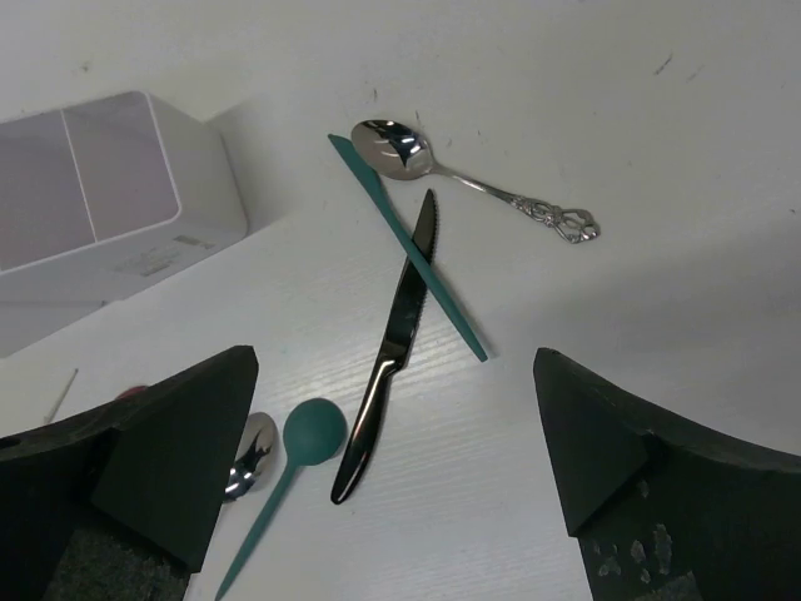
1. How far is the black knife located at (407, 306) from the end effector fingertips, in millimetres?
172 mm
